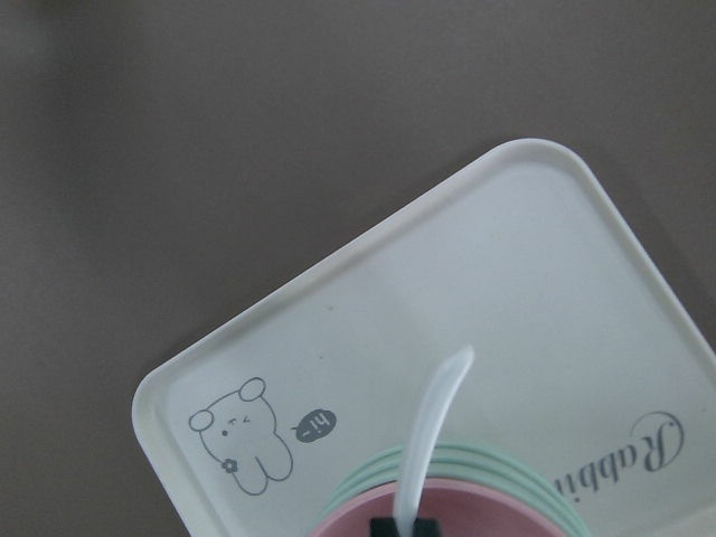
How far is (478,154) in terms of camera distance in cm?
27.8

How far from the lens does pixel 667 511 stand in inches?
10.31

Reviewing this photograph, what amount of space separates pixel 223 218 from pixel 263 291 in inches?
2.01

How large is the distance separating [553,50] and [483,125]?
5.0 cm

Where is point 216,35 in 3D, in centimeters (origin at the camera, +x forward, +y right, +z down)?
(31.3, -8.6, -14.0)

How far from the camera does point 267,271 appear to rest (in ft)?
1.017

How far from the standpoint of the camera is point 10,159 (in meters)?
0.353

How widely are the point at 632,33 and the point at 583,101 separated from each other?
4.0 centimetres

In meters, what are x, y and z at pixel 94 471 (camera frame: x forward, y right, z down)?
(0.346, -0.177, 0.137)

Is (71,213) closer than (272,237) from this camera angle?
No

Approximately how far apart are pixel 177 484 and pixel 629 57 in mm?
356

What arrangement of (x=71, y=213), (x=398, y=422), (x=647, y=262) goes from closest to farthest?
(x=647, y=262) → (x=398, y=422) → (x=71, y=213)

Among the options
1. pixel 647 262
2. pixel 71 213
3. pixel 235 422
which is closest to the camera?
pixel 647 262

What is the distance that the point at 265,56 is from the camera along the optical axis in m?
0.305

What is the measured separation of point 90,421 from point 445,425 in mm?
236

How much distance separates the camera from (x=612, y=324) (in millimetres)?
265

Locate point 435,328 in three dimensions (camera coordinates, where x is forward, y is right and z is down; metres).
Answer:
(0.286, 0.042, 0.034)

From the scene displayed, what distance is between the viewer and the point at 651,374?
261 millimetres

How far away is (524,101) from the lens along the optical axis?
272 mm

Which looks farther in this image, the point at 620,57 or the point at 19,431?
the point at 19,431

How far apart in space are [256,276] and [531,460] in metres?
0.186

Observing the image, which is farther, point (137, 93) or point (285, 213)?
point (137, 93)

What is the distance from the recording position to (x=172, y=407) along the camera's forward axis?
1.077 feet
